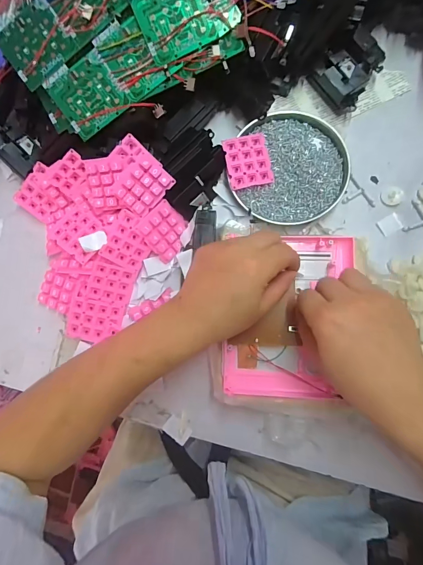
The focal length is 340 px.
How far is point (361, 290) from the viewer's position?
0.281 meters

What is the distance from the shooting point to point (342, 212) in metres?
0.398

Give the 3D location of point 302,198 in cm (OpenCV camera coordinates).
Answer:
(10.6, -9.9, 38.9)

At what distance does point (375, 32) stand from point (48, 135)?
1.437 ft

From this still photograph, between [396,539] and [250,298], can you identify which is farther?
[396,539]

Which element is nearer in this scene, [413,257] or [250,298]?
[250,298]

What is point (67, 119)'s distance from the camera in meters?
0.371

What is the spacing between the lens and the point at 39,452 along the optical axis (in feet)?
0.930

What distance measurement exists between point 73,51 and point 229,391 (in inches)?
15.73

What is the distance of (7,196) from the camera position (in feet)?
1.405

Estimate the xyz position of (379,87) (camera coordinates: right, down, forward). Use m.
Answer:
(0.207, -0.242, 0.404)

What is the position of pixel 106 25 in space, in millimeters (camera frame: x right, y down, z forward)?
(-111, -273, 330)

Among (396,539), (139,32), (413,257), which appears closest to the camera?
(139,32)

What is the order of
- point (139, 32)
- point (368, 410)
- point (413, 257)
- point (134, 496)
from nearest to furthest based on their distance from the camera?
1. point (368, 410)
2. point (139, 32)
3. point (413, 257)
4. point (134, 496)

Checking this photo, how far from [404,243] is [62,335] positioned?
413 mm

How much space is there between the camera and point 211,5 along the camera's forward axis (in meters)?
0.320

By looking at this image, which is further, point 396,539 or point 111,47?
point 396,539

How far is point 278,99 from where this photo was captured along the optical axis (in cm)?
41.3

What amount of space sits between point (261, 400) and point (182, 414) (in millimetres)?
96

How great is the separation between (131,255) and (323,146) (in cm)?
26.0

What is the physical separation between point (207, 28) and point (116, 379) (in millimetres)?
356

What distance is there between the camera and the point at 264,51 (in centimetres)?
34.5

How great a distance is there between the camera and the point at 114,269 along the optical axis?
388mm
